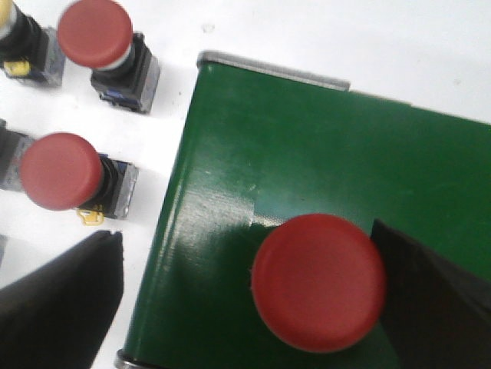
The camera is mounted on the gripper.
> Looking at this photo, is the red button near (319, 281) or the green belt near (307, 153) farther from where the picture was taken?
The green belt is further.
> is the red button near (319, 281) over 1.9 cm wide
Yep.
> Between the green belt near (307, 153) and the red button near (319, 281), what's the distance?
Roughly 4 in.
